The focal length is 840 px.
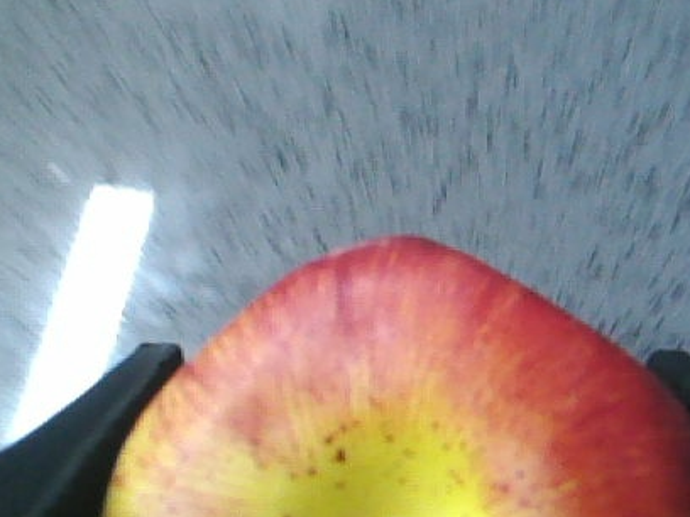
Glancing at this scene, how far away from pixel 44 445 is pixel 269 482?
0.025 meters

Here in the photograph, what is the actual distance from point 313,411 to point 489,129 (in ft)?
0.512

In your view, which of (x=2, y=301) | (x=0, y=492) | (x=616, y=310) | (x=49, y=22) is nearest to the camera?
(x=0, y=492)

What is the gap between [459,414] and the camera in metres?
0.085

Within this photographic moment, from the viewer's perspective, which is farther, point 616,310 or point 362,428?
point 616,310

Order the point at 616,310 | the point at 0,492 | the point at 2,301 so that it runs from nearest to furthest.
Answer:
the point at 0,492
the point at 616,310
the point at 2,301

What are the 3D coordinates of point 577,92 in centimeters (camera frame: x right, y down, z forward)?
(6.5, -4.7, 22.8)

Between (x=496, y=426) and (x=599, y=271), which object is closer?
(x=496, y=426)

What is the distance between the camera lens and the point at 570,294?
0.699 feet

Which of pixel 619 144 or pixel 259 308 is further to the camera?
pixel 619 144

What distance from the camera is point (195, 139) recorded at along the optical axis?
240 mm

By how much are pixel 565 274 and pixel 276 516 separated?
0.145m

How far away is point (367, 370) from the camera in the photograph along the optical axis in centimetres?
8.8

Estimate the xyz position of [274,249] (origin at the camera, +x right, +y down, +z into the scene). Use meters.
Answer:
(-0.019, -0.003, 0.227)

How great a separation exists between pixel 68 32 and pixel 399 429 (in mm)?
209

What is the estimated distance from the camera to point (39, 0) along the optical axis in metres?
0.260

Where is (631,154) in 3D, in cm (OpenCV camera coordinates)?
(7.8, -2.8, 22.1)

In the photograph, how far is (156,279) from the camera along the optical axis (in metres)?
0.229

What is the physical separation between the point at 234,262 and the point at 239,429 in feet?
0.461

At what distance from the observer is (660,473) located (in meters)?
0.084

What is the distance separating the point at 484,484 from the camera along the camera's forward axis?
8.3 centimetres

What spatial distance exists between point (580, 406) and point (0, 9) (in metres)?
0.236

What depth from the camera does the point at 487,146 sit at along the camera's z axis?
22.7cm
